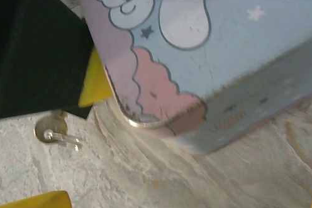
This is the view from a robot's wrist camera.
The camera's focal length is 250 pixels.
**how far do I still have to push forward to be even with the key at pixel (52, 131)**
Moving straight along its axis, the tool tip reaches the level of the key at pixel (52, 131) after 0.049 metres.

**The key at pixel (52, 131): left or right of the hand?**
To reach the key at pixel (52, 131), the hand has to go left.

